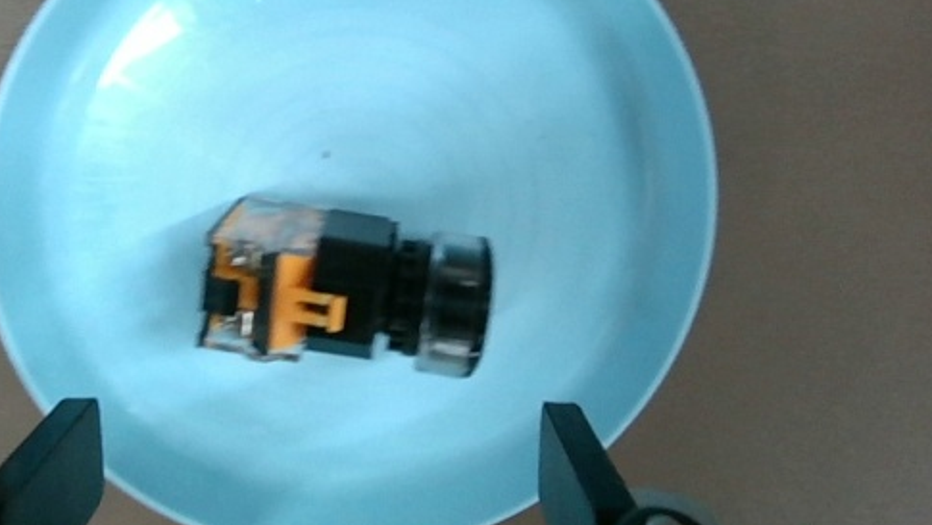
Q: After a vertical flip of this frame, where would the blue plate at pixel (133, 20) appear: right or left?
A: left
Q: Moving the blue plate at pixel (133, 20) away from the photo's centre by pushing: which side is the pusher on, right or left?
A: right
